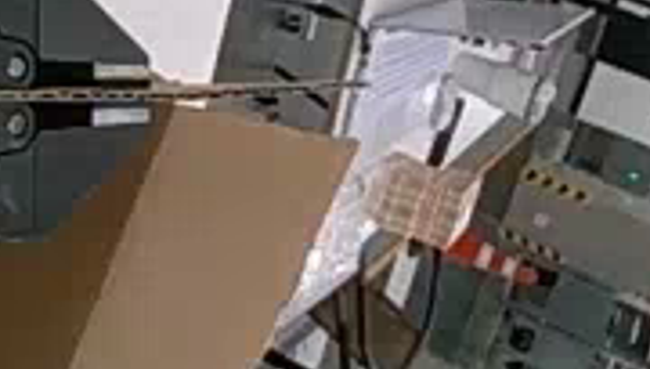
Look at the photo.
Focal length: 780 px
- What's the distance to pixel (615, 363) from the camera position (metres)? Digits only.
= 9.917
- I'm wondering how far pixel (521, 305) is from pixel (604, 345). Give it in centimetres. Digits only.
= 117.8
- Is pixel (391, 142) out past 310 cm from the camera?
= no
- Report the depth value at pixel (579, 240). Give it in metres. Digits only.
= 8.266
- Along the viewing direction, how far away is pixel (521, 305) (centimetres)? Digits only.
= 1031.4
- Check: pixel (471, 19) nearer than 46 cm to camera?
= no
